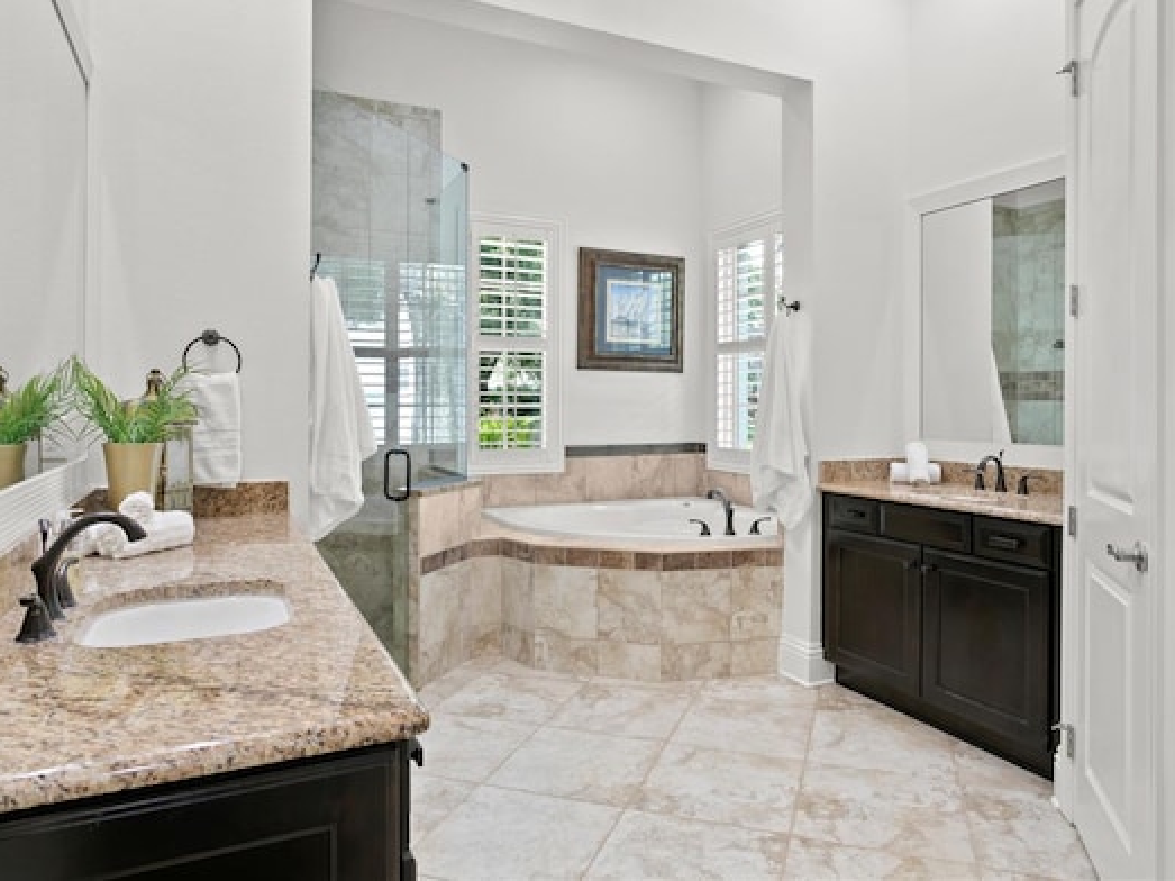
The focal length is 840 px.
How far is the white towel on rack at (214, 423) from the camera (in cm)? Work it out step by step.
Edge pixels: (213, 372), (217, 486)
Actual size ≈ 32.8 cm
Size in the image = √((217 - 213)² + (486 - 372)²) = 114 px
Distance from the camera = focal length × actual size / size in the image = 840 × 32.8 / 114 = 241.7 cm
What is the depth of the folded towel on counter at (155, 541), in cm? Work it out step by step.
Edge pixels: (96, 543), (195, 524)
Actual size ≈ 23.2 cm
Size in the image = √((195 - 96)² + (543 - 524)²) = 101 px
Distance from the camera = focal length × actual size / size in the image = 840 × 23.2 / 101 = 193.0 cm
